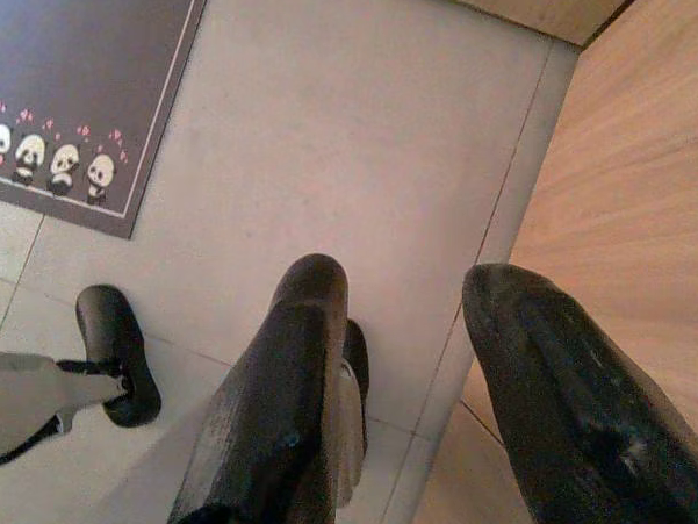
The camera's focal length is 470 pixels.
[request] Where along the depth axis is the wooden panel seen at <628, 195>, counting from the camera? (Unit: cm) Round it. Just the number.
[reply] 41
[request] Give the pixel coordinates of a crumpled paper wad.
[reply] can't see any crumpled paper wad
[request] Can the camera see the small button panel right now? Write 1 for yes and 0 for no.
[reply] 0
